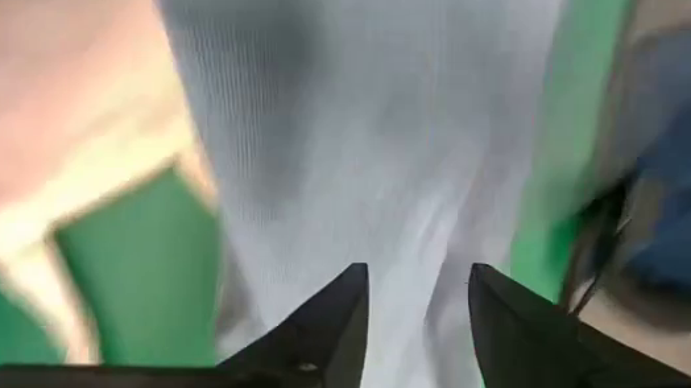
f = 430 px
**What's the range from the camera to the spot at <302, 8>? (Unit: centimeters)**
28.8 cm from the camera.

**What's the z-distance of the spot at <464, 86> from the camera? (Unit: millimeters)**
Roughly 332 mm from the viewpoint.

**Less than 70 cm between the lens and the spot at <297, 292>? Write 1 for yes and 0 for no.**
1

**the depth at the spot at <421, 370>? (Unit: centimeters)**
Maybe 32.8 cm.

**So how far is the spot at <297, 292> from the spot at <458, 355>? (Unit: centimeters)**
roughly 14.3 cm

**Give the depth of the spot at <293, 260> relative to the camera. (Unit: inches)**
Its depth is about 11.9 in.

